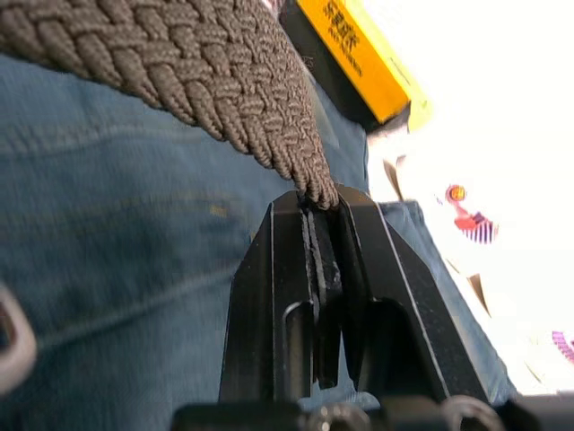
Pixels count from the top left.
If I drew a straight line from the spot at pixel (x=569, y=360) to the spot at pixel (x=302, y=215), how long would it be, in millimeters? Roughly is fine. about 481 mm
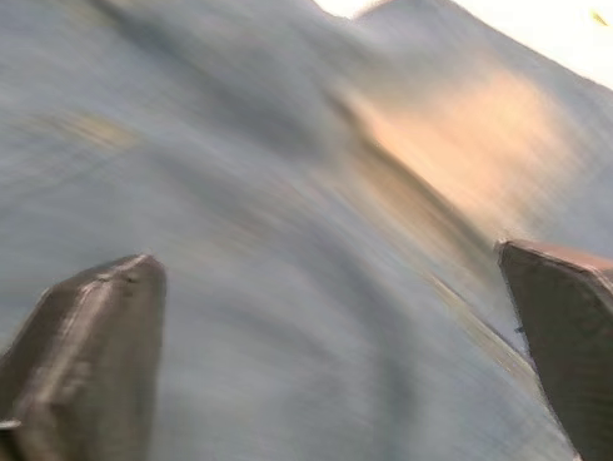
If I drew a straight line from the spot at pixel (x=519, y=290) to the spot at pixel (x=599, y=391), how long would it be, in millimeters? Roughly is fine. about 27 mm
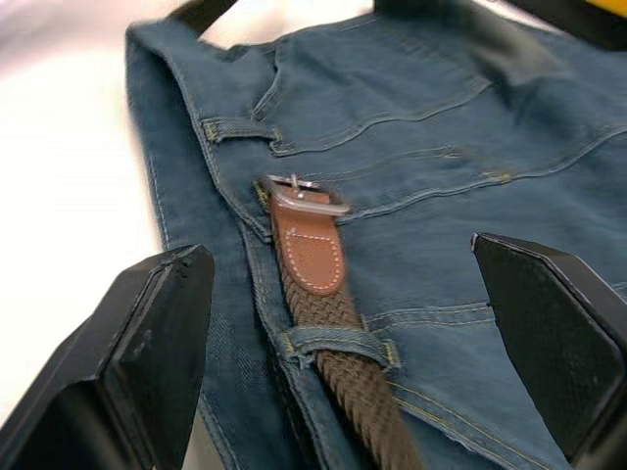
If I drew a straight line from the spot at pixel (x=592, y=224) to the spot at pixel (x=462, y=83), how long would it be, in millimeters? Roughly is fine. about 138 mm
